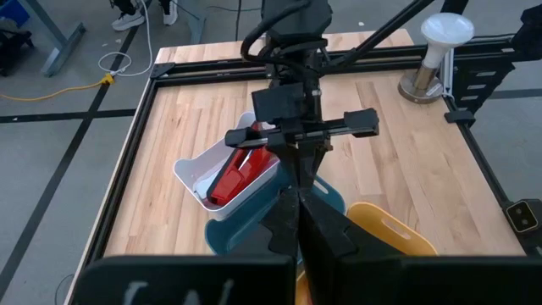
Which is closer: the stapler at (240,173), the spot at pixel (286,76)? Answer: the spot at pixel (286,76)
quick check: the spot at pixel (144,76) or the white bin at (190,173) closer to cam? Answer: the white bin at (190,173)
Which is closer to the camera if you compare the spot at pixel (486,222) and the spot at pixel (97,64)? Answer: the spot at pixel (486,222)
